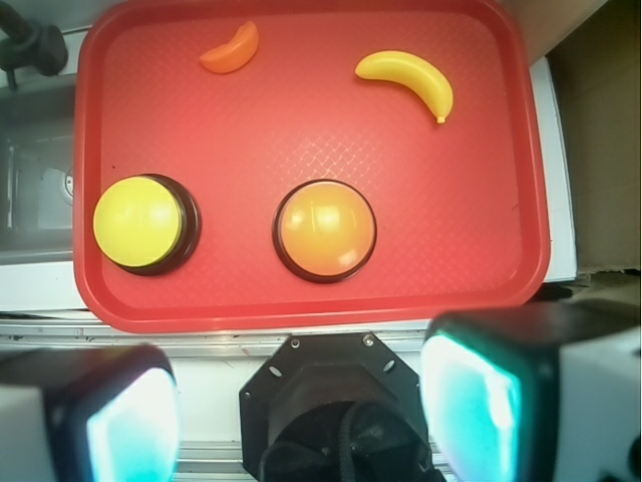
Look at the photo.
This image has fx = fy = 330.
Using depth, how far is point (210, 97) from the small glossy yellow banana @ (409, 82)?
approximately 19.1 cm
I need the actual distance from the red tray @ (300, 132) to point (551, 65), not the on-screen one.
approximately 29.5 cm
Find a small orange crescent and give the pixel.
(232, 52)
Guess how far the orange-topped button @ (326, 230) is from the lens.
approximately 27.9 cm
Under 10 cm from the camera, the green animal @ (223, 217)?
not visible
Estimate depth: point (159, 130).
approximately 31.4 cm
Point (543, 262) is less than 22 cm from camera, true?
no
